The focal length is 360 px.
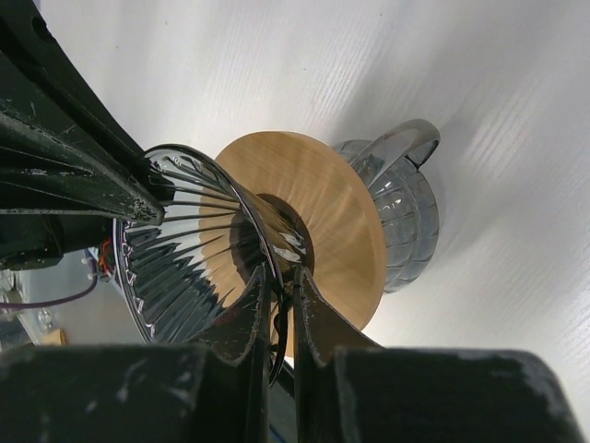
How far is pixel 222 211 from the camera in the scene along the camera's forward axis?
0.186 meters

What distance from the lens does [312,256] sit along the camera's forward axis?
0.556 feet

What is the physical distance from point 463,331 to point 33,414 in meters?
0.256

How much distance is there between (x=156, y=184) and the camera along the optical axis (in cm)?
15.9

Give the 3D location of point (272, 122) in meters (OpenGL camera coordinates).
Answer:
(-0.019, 0.085, -0.302)

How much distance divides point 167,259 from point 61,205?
0.179ft

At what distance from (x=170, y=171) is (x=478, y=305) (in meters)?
0.202

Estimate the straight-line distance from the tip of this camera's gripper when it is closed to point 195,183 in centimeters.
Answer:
5.9

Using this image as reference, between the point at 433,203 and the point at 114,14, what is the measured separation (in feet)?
1.345

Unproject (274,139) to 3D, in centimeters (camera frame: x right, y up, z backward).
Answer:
(-1.0, 4.0, -17.0)

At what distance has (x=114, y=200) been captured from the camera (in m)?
0.155

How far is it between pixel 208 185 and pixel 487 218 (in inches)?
6.50

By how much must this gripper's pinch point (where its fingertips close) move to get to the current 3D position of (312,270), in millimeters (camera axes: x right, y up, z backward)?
(12, -2, -22)

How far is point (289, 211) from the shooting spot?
0.173 metres

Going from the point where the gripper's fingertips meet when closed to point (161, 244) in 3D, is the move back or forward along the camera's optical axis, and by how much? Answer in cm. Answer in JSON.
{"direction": "forward", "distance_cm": 3.5}

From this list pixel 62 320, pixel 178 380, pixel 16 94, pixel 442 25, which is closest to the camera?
pixel 178 380

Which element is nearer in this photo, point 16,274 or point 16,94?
point 16,94

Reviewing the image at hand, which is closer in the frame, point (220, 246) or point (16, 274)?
point (220, 246)

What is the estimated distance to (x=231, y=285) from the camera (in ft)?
0.647

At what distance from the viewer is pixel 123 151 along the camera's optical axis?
149mm

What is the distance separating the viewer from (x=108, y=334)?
1.950ft

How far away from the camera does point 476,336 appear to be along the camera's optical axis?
236mm

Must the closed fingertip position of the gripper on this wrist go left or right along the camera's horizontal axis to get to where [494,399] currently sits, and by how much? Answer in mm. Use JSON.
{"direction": "right", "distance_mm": 21}

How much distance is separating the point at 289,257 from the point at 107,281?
49.9 cm

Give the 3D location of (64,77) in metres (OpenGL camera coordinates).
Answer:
(-0.084, 0.054, -0.130)

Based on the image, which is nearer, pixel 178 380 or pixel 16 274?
pixel 178 380

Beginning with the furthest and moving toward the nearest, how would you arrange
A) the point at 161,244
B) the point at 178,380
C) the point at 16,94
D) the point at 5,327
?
1. the point at 5,327
2. the point at 161,244
3. the point at 16,94
4. the point at 178,380
